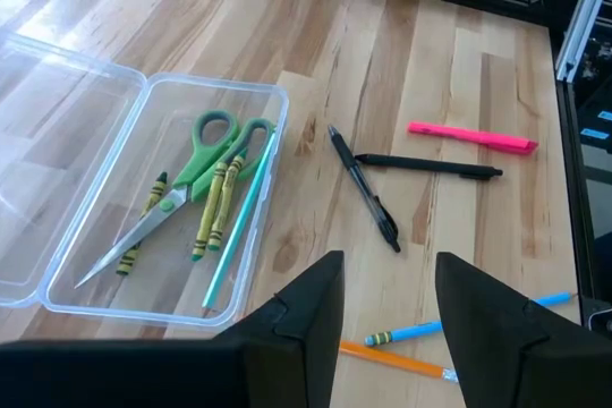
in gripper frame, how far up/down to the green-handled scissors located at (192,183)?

down 2.9 cm

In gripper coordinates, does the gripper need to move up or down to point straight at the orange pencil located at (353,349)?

down

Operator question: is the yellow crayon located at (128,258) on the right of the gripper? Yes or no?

no

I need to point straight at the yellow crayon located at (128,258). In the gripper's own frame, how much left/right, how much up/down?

left 18.4 cm; down 7.3 cm

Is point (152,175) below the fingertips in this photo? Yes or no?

no

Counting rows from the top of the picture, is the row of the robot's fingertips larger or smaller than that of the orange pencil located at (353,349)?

smaller

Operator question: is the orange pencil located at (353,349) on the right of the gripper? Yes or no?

no

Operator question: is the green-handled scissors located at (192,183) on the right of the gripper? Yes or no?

no

